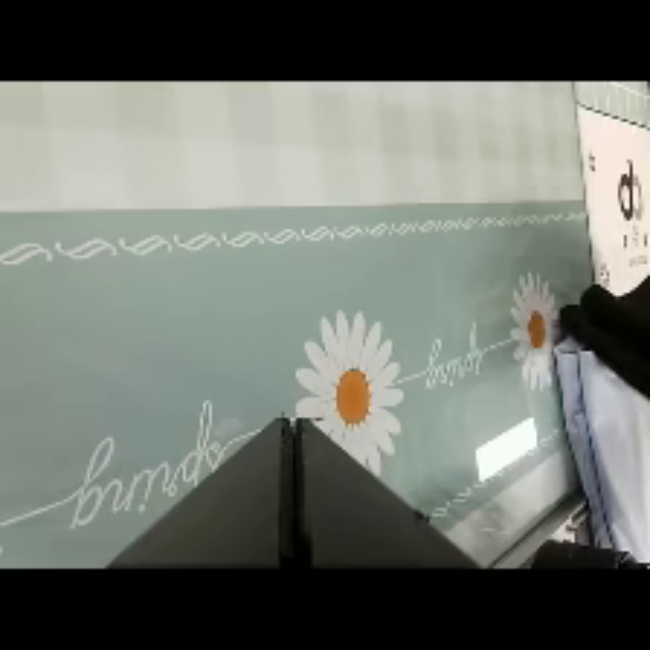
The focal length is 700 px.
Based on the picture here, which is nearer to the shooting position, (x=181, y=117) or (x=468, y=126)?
(x=181, y=117)

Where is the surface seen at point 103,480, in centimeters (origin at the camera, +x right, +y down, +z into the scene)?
(-9.6, 6.9, 33.5)

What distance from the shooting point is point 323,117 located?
0.474 metres

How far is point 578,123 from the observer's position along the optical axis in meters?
0.818

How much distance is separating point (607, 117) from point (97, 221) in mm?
772

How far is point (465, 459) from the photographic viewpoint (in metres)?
0.579

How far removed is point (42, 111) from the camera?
326 mm

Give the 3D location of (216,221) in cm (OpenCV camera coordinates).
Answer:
(-5.0, -6.6, 40.1)

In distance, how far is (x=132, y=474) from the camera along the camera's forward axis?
34.7 cm

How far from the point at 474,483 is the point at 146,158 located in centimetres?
38.2

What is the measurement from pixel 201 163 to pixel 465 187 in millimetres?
295

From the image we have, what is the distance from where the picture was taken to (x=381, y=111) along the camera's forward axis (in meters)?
0.523

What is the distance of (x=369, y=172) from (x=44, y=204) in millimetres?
257

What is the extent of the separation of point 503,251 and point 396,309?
0.188 meters

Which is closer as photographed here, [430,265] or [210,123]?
[210,123]

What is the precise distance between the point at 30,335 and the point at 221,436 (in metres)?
0.124

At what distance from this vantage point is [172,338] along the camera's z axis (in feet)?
1.221

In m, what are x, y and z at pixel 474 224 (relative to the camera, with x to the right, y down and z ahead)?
(0.152, -0.099, 0.618)

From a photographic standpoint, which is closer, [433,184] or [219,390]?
[219,390]

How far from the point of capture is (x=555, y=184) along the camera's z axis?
75.6cm

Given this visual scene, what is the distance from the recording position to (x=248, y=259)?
0.417 meters
